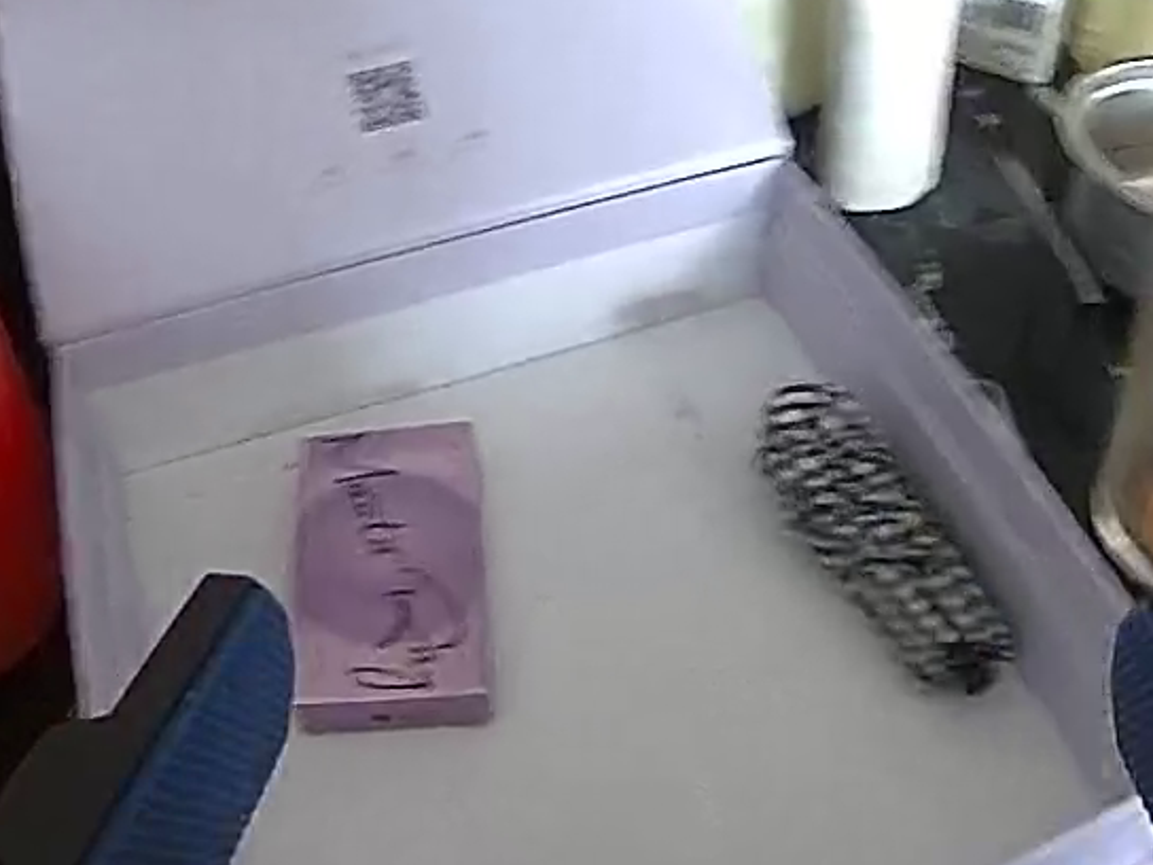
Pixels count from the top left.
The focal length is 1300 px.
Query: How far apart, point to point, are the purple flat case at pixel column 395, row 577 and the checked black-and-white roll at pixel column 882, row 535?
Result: approx. 126 millimetres
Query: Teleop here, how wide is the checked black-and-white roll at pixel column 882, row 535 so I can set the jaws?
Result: approx. 33 millimetres
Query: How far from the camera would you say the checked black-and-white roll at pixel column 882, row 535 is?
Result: approx. 326 millimetres
